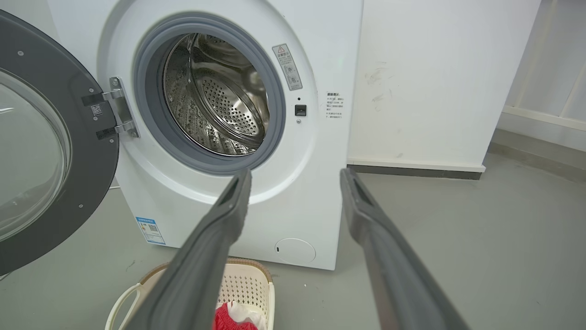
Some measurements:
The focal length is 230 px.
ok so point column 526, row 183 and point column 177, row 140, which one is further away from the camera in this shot point column 526, row 183
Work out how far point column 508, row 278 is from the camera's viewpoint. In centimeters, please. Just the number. 61.2
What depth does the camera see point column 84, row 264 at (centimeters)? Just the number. 71.0
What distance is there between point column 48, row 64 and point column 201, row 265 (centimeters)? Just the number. 54.6
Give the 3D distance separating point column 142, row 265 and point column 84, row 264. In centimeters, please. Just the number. 20.4
